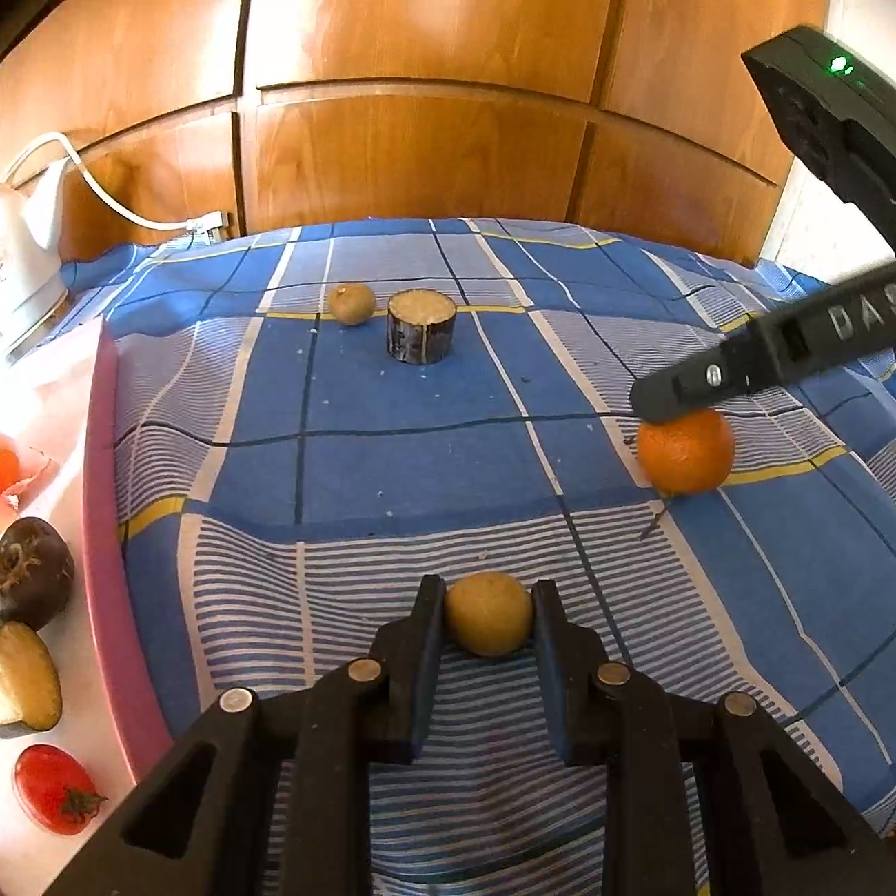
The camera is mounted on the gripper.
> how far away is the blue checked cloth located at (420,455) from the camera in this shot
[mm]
~162 mm.
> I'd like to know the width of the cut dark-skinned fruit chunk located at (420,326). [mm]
~33 mm.
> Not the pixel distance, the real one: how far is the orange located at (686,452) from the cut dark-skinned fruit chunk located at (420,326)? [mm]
~129 mm.
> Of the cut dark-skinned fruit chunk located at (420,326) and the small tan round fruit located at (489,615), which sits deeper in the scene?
The cut dark-skinned fruit chunk.
